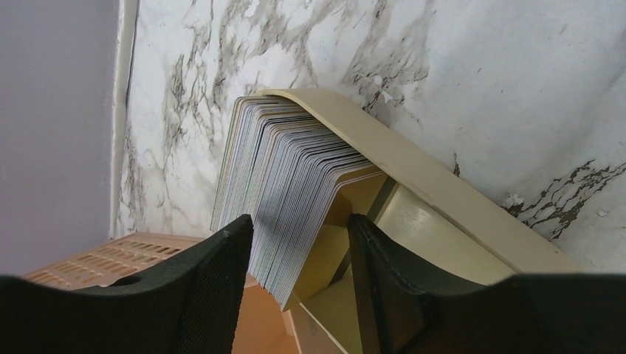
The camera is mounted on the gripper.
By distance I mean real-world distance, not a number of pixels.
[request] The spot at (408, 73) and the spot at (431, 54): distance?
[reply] 0.013 m
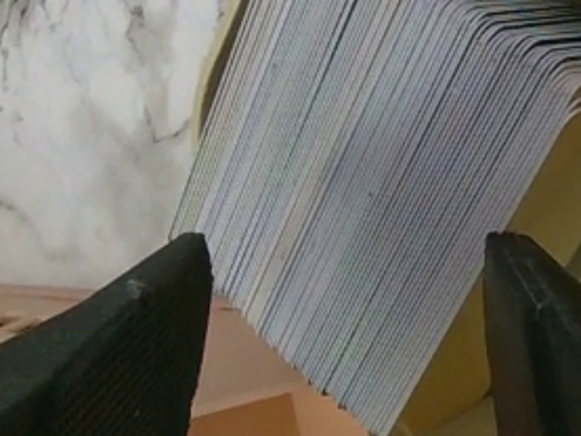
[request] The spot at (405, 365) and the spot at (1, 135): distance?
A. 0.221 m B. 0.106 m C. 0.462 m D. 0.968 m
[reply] A
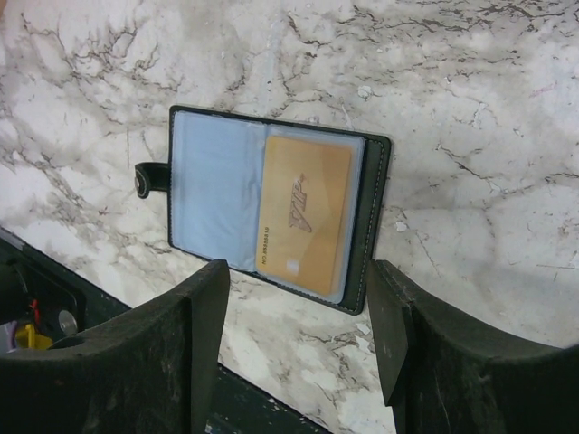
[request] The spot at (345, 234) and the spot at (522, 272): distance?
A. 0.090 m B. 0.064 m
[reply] A
